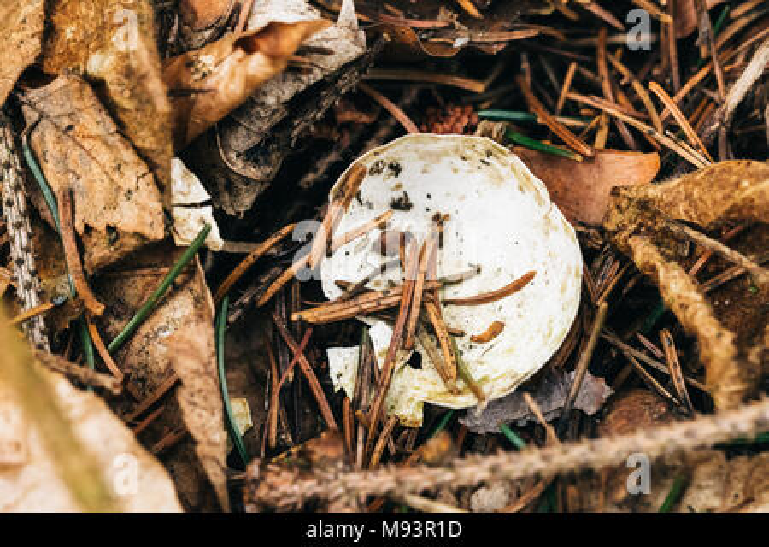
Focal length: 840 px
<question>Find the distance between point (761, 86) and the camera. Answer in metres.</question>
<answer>~0.082 m</answer>
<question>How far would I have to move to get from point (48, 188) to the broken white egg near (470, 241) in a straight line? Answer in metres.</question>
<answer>~0.039 m</answer>
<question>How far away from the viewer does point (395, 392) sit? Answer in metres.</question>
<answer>~0.077 m</answer>
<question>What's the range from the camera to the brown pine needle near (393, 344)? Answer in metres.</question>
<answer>~0.077 m</answer>
